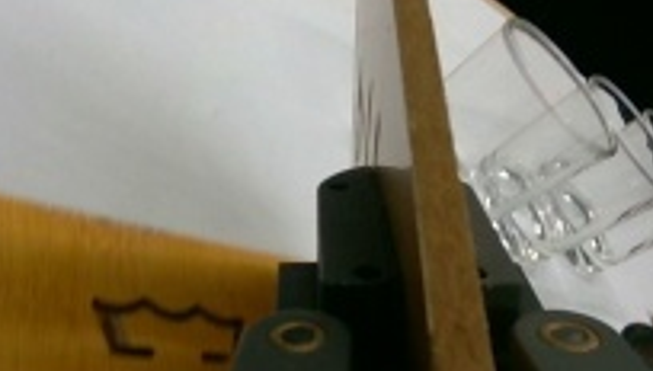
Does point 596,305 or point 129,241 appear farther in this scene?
point 596,305

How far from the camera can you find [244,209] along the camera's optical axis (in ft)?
0.804

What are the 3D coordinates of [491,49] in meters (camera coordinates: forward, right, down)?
(0.293, 0.070, -0.058)

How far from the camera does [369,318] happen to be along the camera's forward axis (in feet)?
0.269

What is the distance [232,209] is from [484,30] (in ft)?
1.299

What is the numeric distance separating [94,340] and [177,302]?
0.029 m

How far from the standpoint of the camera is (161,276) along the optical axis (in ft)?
0.634

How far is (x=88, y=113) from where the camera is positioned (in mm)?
219

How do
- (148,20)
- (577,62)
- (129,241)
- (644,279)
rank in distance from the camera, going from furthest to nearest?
(577,62) → (644,279) → (148,20) → (129,241)

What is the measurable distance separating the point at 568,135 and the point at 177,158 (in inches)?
5.96

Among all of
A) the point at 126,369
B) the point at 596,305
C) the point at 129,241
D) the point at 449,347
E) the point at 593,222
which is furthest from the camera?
the point at 596,305

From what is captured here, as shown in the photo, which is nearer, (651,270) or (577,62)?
(651,270)

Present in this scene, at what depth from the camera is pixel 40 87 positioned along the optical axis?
0.692ft

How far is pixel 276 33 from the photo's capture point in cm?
33.2

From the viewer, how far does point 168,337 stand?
0.184m

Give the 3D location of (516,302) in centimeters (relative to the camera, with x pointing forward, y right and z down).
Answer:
(7.8, 2.1, 1.3)

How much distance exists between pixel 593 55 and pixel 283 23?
4.540 feet

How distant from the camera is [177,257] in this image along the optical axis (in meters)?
0.201

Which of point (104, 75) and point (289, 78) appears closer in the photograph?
point (104, 75)

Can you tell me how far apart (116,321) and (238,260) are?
5.0 cm

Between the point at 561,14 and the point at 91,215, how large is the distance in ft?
5.262

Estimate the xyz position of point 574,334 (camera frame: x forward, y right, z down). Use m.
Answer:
(0.071, 0.026, 0.015)

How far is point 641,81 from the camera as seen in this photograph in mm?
1480
